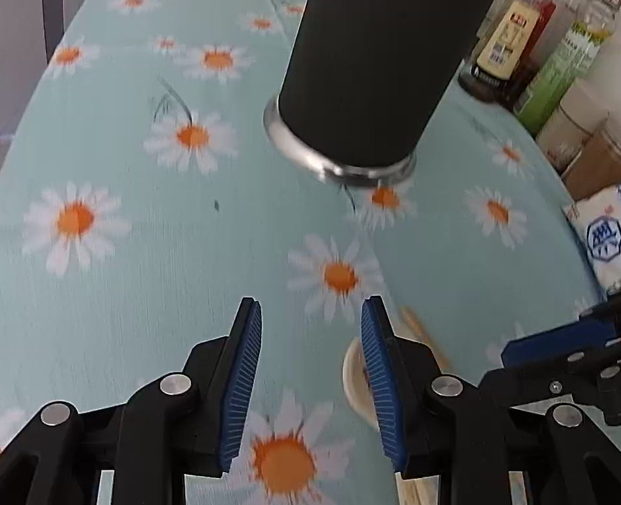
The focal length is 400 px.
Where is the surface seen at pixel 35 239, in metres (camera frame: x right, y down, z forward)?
(-0.147, -0.003, 0.180)

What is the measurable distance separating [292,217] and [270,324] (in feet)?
0.23

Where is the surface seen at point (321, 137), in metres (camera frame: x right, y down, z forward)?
(0.007, -0.073, 0.251)

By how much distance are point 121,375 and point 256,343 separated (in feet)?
0.29

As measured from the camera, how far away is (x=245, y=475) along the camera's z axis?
15.0cm

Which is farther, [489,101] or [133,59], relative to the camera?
[489,101]

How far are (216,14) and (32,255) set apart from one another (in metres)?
0.32

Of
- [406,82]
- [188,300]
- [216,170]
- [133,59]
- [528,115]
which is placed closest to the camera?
[188,300]

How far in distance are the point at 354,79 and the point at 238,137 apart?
0.09 meters

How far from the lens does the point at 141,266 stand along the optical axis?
0.19 metres

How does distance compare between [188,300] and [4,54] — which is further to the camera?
[4,54]

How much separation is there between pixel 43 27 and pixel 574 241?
1.42 m

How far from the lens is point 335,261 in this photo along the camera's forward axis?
228 mm

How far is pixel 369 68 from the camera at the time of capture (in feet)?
0.67

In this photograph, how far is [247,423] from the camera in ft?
0.54

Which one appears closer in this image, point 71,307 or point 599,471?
point 599,471

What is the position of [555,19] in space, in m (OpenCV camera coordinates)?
(0.275, -0.251, 0.335)

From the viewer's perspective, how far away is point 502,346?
0.728 feet

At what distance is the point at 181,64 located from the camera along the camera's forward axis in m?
0.30

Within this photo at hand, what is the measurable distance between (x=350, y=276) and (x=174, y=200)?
0.355 feet

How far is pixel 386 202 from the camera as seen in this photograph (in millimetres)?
266

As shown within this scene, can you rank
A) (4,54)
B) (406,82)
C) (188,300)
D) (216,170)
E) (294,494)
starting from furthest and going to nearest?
(4,54)
(216,170)
(406,82)
(188,300)
(294,494)

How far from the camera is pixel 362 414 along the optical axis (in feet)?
0.59
